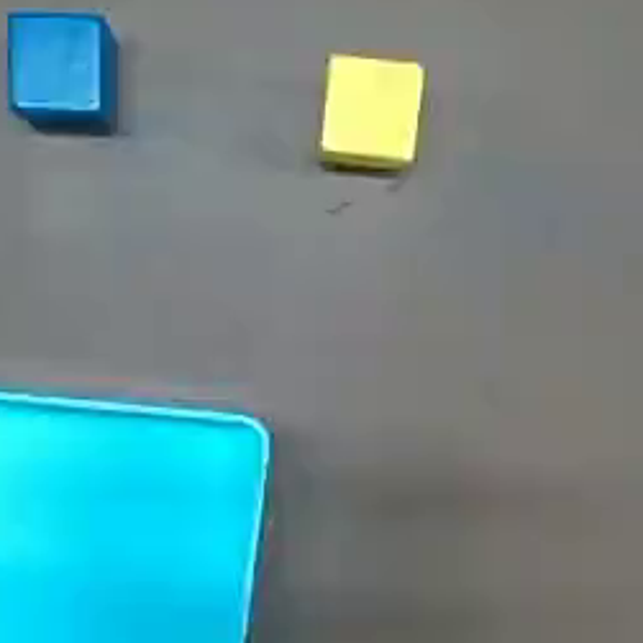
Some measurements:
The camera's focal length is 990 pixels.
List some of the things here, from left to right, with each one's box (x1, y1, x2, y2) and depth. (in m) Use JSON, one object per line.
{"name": "blue cube", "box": [8, 13, 118, 133], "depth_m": 0.510}
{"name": "yellow cube", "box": [320, 54, 423, 169], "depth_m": 0.513}

